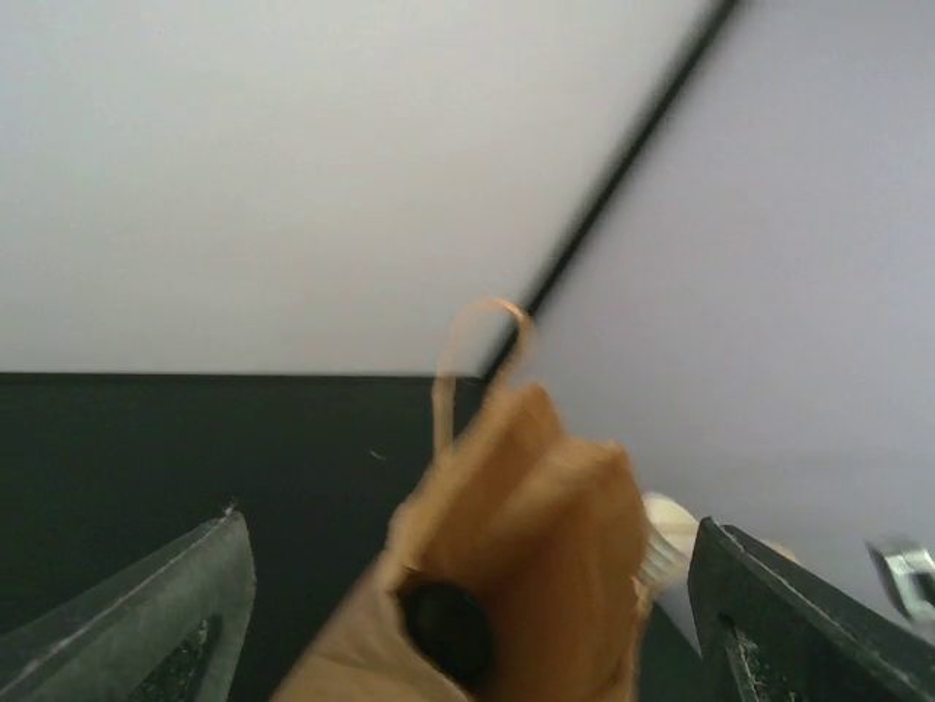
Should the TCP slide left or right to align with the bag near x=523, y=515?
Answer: right
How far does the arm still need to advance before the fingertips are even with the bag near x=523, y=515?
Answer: roughly 29.4 centimetres
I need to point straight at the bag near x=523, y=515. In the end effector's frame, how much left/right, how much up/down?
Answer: right: 4.0 centimetres and down: 24.9 centimetres
